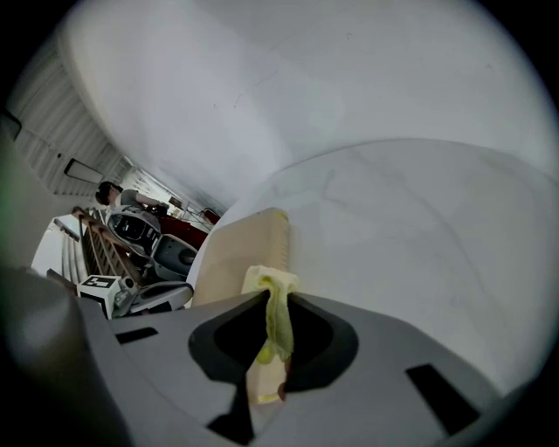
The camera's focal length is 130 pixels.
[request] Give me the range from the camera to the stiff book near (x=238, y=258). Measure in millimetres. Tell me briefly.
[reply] About 164 millimeters.
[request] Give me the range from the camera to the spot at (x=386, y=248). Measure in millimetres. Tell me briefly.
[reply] About 113 millimeters.
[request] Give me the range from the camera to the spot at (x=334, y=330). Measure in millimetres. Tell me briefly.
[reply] About 51 millimeters.
